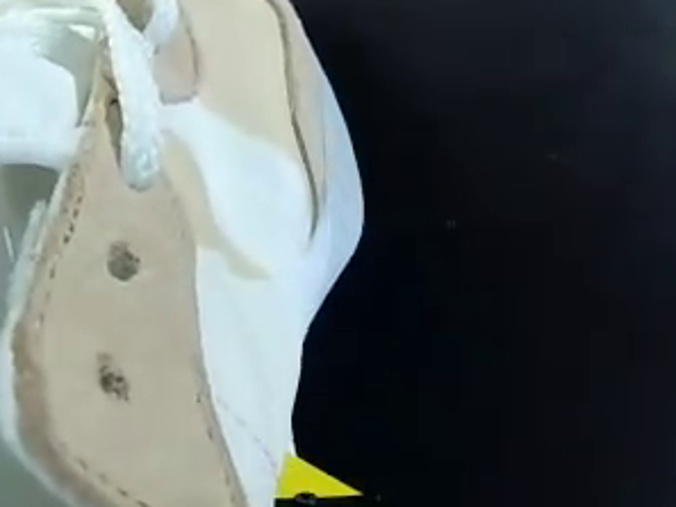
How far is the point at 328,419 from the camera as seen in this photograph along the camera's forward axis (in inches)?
6.81

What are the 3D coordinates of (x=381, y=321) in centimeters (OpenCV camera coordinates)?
(1.7, 2.5, 18.0)

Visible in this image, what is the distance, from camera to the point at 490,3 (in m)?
0.21

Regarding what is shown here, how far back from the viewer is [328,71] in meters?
0.21

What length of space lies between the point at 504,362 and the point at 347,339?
6.1 centimetres

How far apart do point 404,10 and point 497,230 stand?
4.54 inches

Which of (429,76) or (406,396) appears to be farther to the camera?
(429,76)

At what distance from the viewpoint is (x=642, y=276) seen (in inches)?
6.62

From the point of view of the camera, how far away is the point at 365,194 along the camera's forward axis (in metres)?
0.19

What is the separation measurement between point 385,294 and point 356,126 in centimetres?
7.2

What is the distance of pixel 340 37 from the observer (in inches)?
8.35

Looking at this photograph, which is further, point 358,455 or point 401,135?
point 401,135

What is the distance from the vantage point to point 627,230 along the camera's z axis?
0.568ft

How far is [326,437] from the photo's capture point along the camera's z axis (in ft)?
0.56

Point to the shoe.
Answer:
(62, 303)

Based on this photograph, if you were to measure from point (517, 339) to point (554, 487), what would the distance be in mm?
60

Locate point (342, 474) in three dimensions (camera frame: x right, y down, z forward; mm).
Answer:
(4, 82, 167)
